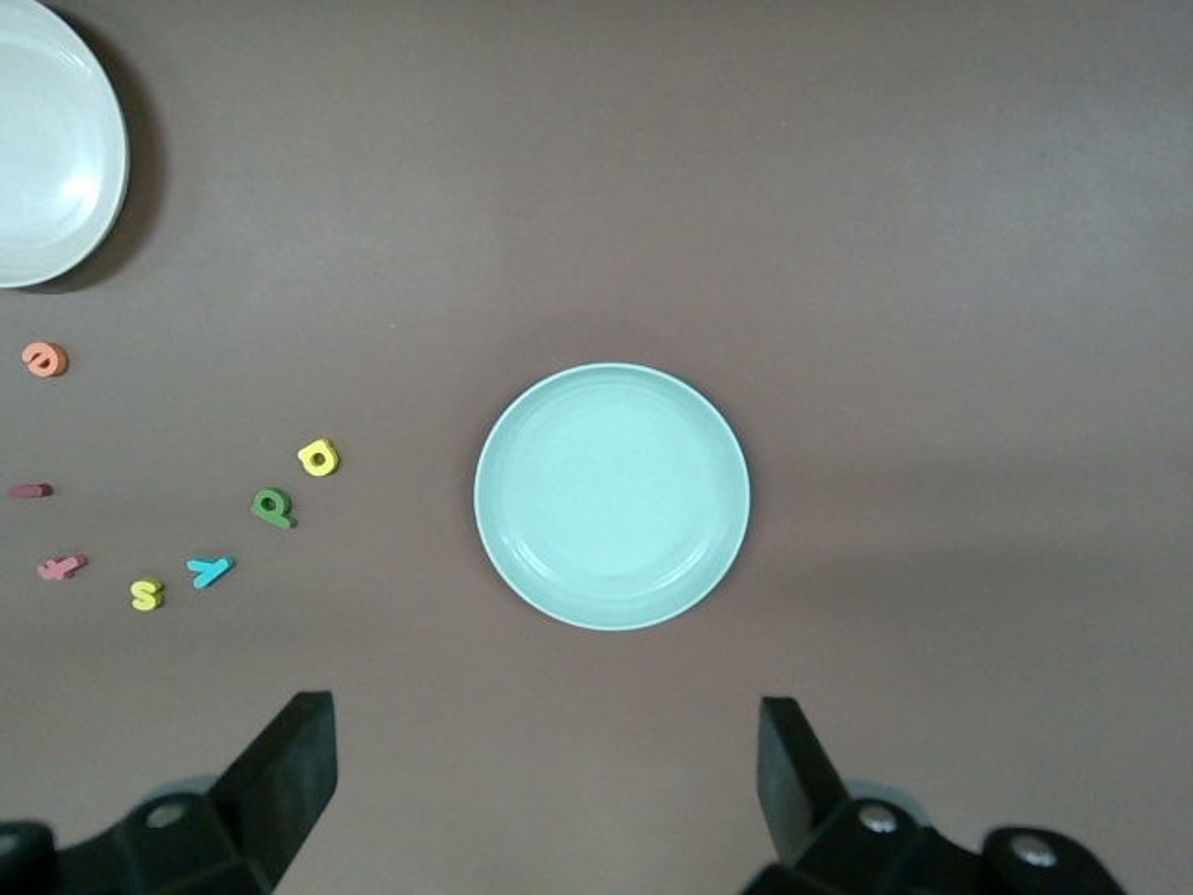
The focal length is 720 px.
Does a 0.5 meters opening suffice to grasp the blue plate at (610, 495) across its width? Write 1 for yes and 0 for no.
=> 1
What is the Euclidean distance between the blue plate at (610, 495) and the cream-white plate at (64, 138)? (Unit: meters) Leave out the unit.
=> 0.469
